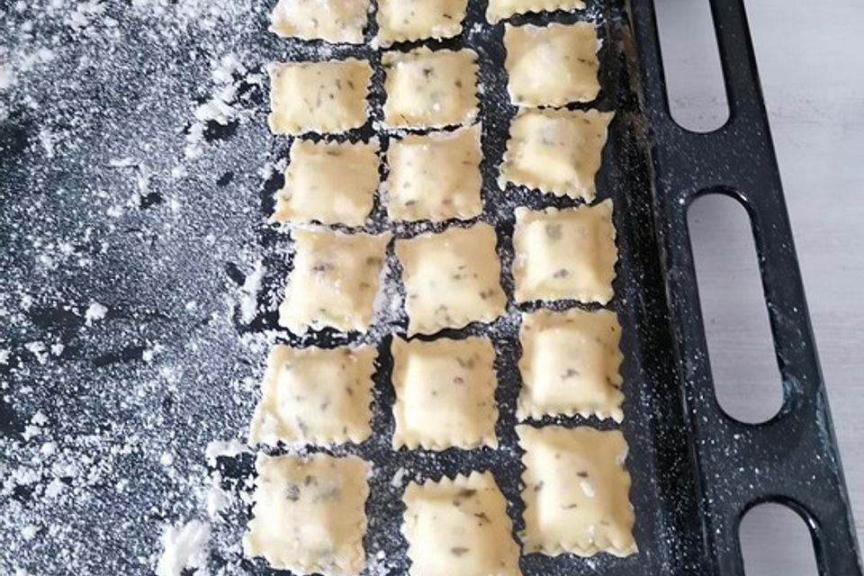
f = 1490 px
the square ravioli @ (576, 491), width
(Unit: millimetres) 48 millimetres
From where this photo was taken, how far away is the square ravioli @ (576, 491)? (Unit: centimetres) 53.3 centimetres
